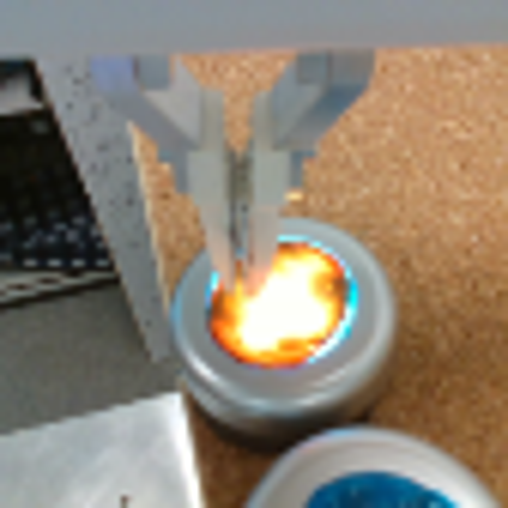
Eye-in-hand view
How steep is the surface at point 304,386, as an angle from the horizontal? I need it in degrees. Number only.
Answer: 29
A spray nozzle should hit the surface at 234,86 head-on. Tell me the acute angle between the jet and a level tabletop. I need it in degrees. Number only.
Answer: 90
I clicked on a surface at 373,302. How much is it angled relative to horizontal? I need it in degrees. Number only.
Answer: 12
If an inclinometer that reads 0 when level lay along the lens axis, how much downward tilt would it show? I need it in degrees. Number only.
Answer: 55
